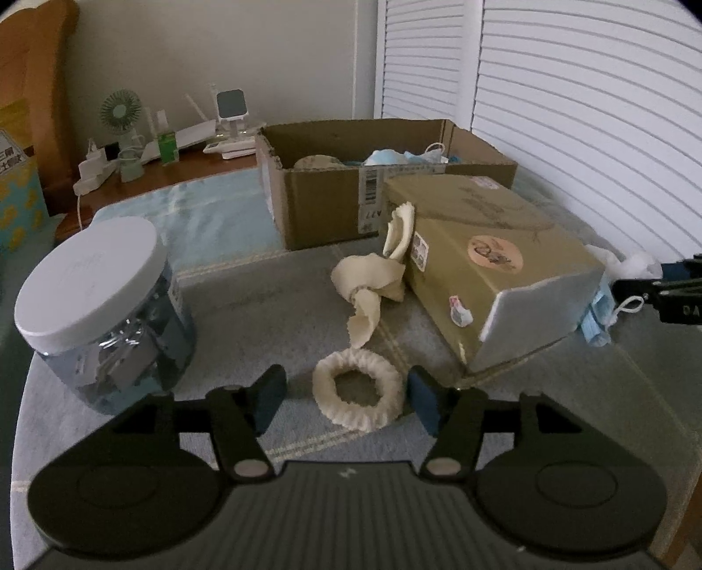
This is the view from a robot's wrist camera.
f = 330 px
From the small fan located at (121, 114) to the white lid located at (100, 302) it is 0.66 m.
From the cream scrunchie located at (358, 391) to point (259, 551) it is 0.13 m.
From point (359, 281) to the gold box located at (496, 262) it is 0.08 m.
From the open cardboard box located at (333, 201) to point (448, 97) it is 0.51 m.
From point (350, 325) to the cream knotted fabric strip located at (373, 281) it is 0.03 m.
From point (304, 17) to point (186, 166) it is 0.54 m.
